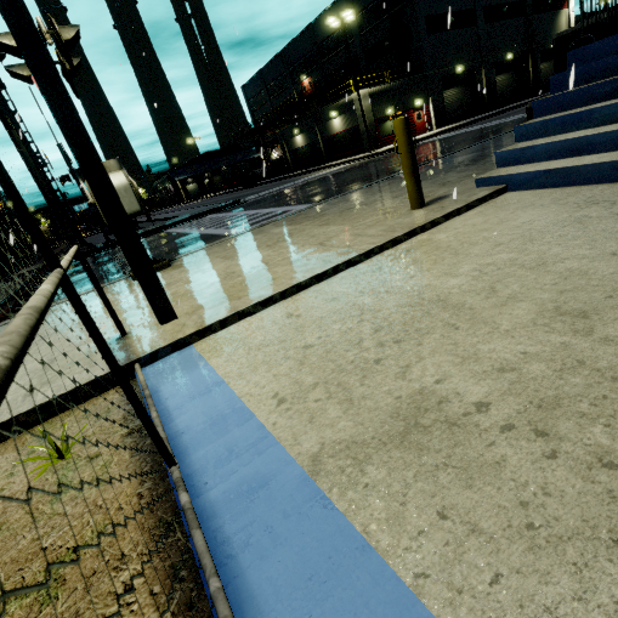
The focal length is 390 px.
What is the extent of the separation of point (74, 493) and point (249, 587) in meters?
1.35

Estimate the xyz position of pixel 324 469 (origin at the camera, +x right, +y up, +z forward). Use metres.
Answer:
(0.07, -0.67, 1.61)

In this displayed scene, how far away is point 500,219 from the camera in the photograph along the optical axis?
4.11 meters

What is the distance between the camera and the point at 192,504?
162 cm

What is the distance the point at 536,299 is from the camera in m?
2.33

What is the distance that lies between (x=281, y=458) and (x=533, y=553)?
1.04m

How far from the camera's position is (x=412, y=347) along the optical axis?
2.27 m

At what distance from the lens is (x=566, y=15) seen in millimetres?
43564

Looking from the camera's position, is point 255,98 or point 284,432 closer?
point 284,432

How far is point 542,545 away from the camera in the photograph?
106cm

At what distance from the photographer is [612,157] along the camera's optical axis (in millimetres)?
4106

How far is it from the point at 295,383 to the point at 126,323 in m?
2.94

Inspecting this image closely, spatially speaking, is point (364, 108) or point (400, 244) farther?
point (364, 108)

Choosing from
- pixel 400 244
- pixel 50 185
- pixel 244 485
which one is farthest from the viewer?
pixel 50 185

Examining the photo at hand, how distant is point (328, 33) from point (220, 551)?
5370 cm

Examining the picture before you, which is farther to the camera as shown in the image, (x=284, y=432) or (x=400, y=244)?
(x=400, y=244)

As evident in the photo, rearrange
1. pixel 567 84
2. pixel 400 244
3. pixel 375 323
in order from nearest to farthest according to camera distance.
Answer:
pixel 375 323
pixel 400 244
pixel 567 84

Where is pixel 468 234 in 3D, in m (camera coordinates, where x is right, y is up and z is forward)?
(1.66, 0.76, 3.95)

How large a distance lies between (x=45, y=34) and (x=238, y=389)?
6.41m

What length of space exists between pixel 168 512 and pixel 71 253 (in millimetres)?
1677

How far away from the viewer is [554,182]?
15.0 ft

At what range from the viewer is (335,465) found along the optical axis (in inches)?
63.5

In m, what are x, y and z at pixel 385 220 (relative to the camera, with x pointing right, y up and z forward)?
(1.08, 1.23, 5.39)
